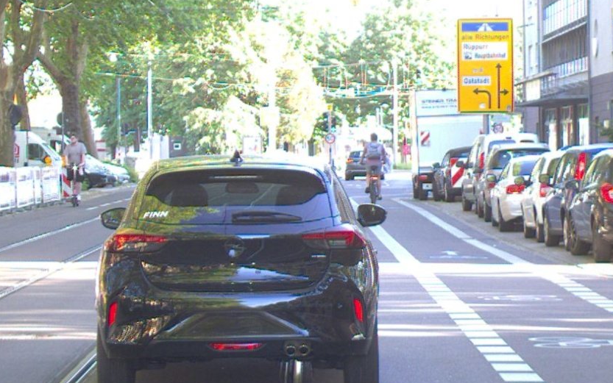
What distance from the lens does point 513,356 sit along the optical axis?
17.8 m

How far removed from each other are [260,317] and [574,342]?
5.27m

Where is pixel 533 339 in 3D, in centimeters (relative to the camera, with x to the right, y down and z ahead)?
(172, 112, 1919)

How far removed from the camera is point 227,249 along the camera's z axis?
14.4 meters

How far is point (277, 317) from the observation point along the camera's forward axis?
46.5 ft

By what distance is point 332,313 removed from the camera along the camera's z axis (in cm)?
1431

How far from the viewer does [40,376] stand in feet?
53.9

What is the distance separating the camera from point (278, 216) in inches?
568

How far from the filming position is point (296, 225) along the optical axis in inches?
567

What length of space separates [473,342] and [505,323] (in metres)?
1.74

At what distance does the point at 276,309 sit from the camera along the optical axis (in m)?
14.3

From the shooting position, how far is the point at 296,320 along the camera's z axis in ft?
46.7

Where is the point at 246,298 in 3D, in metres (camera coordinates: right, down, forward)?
(-0.34, 0.60, 14.32)

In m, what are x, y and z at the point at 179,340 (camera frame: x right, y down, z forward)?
(-0.71, 0.84, 14.21)

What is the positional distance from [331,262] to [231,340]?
0.78 meters
